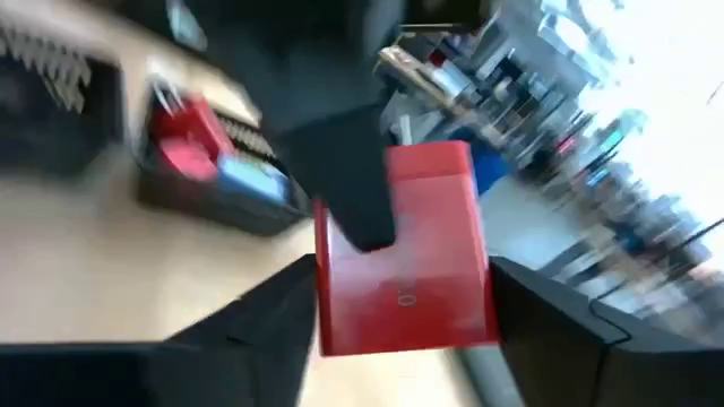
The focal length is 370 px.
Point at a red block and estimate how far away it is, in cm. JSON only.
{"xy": [405, 294], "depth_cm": 8.7}
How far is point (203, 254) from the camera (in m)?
0.275
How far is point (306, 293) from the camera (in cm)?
8.6
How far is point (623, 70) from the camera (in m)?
3.382
